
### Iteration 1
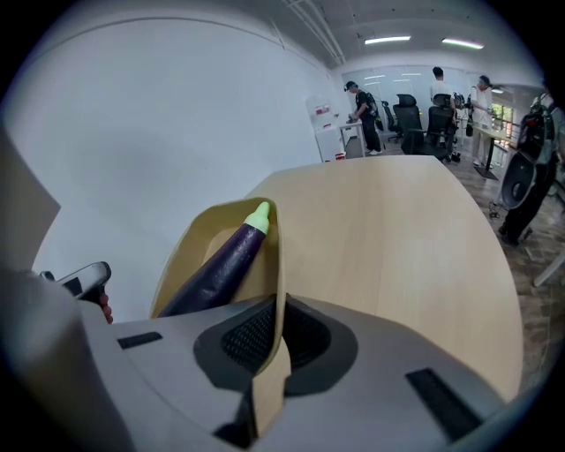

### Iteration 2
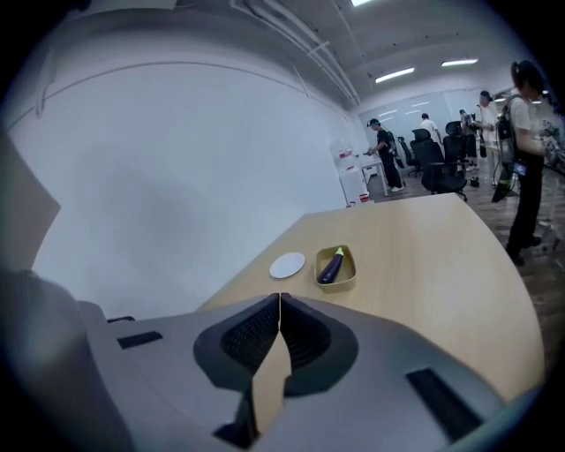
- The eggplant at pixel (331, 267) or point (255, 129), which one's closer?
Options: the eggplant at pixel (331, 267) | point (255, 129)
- the eggplant at pixel (331, 267)
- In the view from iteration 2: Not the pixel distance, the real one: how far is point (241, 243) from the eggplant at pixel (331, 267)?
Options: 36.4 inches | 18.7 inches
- 18.7 inches
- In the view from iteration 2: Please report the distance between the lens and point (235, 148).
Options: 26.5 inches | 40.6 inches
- 26.5 inches
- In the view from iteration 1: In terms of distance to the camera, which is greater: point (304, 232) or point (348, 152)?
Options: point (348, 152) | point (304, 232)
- point (348, 152)
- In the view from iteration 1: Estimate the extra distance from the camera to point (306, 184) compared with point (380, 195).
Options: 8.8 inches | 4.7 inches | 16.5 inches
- 8.8 inches
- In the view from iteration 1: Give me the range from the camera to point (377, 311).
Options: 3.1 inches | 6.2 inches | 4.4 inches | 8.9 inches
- 6.2 inches
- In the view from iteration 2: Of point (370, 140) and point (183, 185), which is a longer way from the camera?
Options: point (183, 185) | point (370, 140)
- point (370, 140)
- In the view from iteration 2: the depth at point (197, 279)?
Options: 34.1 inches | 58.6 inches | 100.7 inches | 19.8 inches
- 19.8 inches
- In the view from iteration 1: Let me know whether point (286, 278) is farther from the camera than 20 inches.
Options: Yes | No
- No
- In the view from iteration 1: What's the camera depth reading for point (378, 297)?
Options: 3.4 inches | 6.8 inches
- 6.8 inches
